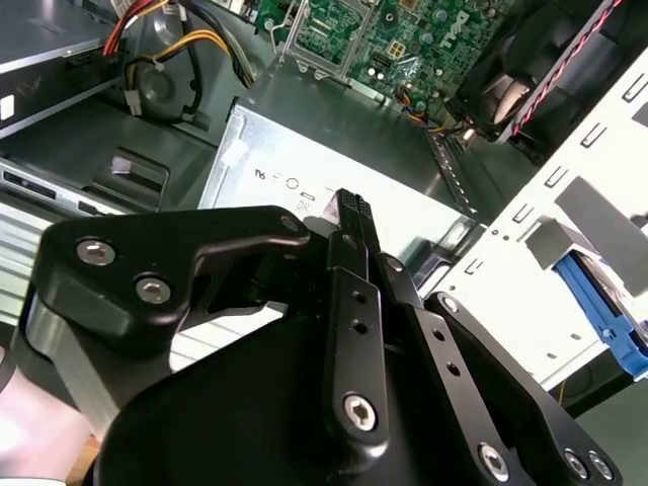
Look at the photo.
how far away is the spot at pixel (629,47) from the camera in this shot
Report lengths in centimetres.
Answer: ~15.8 centimeters
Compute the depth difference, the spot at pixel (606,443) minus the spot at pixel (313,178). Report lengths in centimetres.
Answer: ~149.3 centimeters
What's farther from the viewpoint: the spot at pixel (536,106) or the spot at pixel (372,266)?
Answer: The spot at pixel (536,106)
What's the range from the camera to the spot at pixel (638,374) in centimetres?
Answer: ~26.7 centimeters
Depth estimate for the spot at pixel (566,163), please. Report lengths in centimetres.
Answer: ~17.9 centimeters
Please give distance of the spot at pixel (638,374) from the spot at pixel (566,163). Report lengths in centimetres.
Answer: ~18.4 centimeters
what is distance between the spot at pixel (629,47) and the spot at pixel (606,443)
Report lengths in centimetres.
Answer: ~211.6 centimeters
